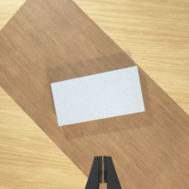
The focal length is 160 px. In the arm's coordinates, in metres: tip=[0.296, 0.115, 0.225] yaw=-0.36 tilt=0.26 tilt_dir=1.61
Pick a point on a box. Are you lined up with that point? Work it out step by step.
Box: pixel (98, 96)
Going straight down, the gripper lands at: (113, 127)
Error right in the picture ~ -0.035 m
Error up in the picture ~ 0.076 m
Picture right, in the arm's axes = (cos(yaw), sin(yaw)) = (cos(-0.36), sin(-0.36)) = (0.936, -0.352)
Picture up, in the arm's axes = (-sin(yaw), cos(yaw)) = (0.352, 0.936)
Move = error right * picture right + error up * picture up = -0.035 * (0.936, -0.352) + 0.076 * (0.352, 0.936) = (-0.006, 0.083) m
New position = tip + move = (0.296, 0.115) + (-0.006, 0.083) = (0.290, 0.198) m
Length of the move = sqrt((-0.006)**2 + 0.083**2) = 0.083 m
Lined up (within 0.02 m)? 0.083 >= 0.02, so no
